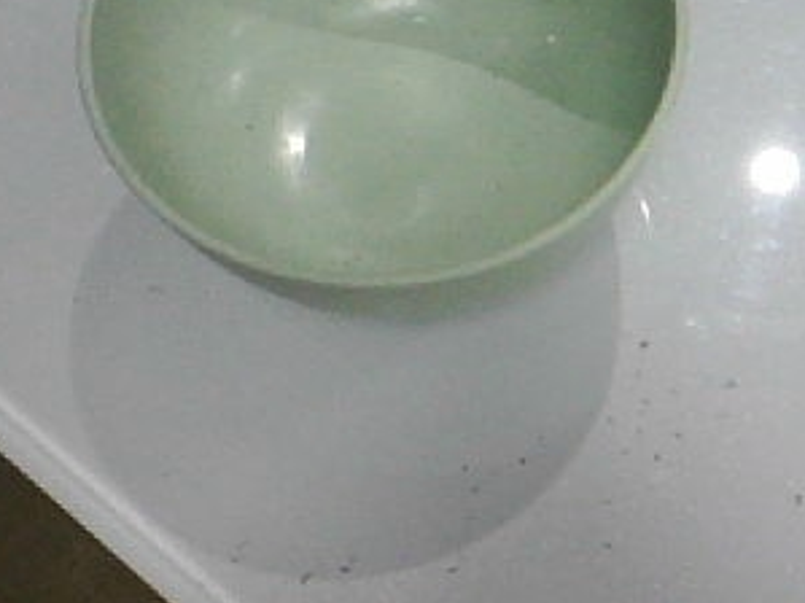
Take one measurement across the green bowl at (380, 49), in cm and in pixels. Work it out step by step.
True span ≈ 12.9 cm
Edge pixels: (82, 39), (677, 39)
Span in pixels = 677 - 82 = 595 px
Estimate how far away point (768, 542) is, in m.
0.314
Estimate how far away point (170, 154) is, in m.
0.308
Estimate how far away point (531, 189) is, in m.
0.333
